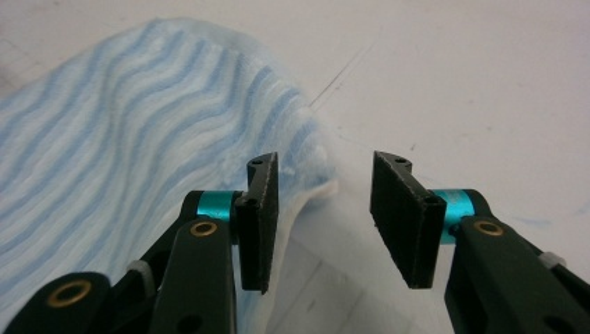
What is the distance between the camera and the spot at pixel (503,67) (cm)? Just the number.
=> 17.2
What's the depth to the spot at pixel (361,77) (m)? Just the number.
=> 0.179
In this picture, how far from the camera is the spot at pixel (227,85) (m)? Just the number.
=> 0.171
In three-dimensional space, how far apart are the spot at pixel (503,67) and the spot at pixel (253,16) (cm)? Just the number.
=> 16.9
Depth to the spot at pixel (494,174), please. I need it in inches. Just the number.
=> 5.4
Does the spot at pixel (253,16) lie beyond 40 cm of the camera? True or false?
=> false
